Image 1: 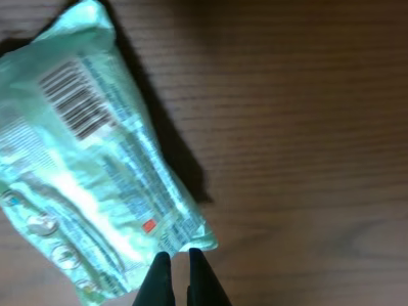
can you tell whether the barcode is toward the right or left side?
left
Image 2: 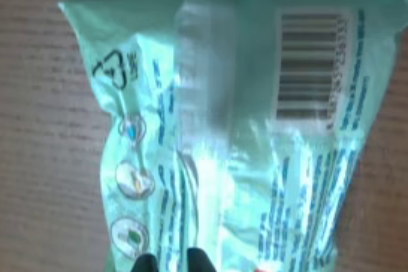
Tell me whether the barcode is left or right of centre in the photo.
right
